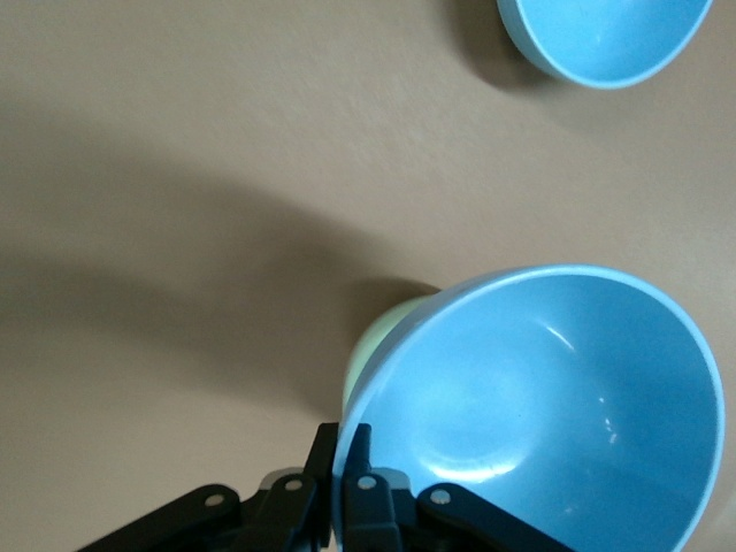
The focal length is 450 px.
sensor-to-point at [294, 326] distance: 30.9cm.
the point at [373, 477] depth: 12.0cm.
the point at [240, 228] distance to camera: 28.0cm.
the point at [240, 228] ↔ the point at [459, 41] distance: 18.1cm.
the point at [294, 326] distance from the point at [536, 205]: 19.6cm.
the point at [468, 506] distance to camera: 10.5cm.
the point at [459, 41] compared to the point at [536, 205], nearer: The point at [459, 41].
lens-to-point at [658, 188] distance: 35.0cm.
